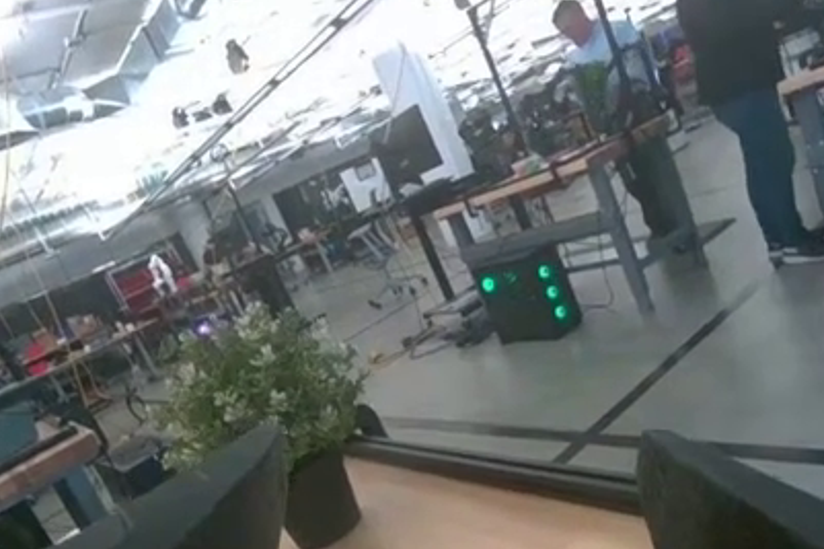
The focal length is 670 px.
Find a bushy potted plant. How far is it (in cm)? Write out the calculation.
Location: (268, 373)
Edges: (181, 349), (341, 457)
Apparent span = √((341 - 181)² + (457 - 349)²) = 193 px
Physical span ≈ 16.1 cm
Distance from the camera = focal length × physical span / apparent span = 670 × 16.1 / 193 = 55.9 cm
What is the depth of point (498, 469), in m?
0.547
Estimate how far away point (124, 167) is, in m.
3.970
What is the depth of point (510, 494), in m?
0.532
